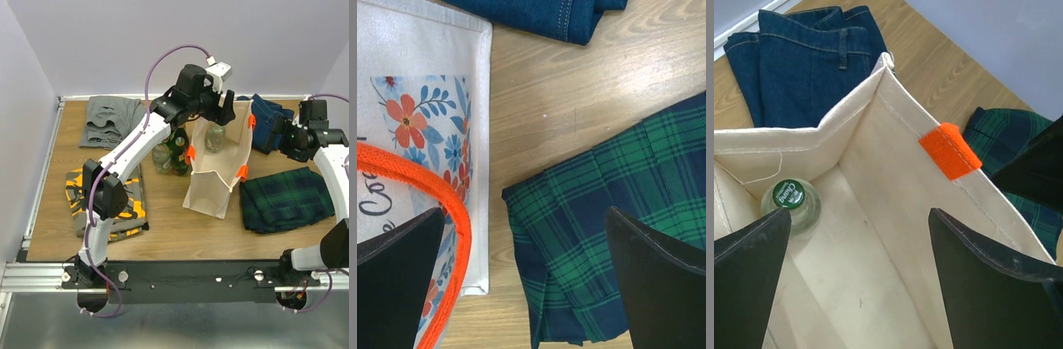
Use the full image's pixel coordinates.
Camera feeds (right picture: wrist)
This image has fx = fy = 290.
Question: Find: distance between gripper tips and the bag @ x=855, y=145. Answer in cm.
Answer: 17.1 centimetres.

